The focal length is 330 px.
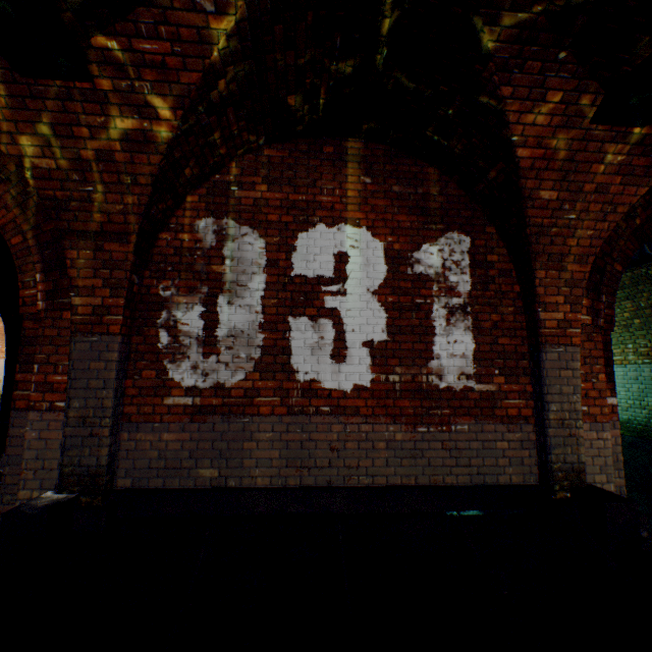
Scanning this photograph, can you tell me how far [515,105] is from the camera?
2961mm

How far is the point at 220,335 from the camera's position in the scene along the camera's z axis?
361cm

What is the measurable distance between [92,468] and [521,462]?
4.53 meters

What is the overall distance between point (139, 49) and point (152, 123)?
0.52 meters

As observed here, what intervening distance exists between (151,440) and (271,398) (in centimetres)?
131

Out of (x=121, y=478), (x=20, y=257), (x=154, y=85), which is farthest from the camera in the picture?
(x=20, y=257)

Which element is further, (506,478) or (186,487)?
(506,478)

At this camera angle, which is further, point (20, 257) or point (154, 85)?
point (20, 257)

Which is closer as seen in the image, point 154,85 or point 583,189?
point 154,85

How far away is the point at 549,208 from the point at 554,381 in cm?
190

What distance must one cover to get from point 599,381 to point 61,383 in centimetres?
590

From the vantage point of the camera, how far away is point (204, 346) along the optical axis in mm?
3580

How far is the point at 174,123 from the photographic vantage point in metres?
2.95

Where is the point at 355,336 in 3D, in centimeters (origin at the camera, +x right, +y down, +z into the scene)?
(33, 12, 373)

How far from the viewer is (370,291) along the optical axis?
381 cm

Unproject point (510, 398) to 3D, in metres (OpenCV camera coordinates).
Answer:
(2.15, 0.85, 3.79)

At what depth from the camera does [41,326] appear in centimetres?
337

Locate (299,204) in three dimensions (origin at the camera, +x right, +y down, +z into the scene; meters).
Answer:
(-0.32, -1.45, 3.88)

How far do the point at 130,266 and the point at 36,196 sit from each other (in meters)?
1.35

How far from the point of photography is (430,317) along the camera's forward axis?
12.6ft

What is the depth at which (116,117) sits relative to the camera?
9.52 ft

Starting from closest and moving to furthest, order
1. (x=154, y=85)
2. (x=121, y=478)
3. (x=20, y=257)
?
(x=154, y=85) < (x=121, y=478) < (x=20, y=257)

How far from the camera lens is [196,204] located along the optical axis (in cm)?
377
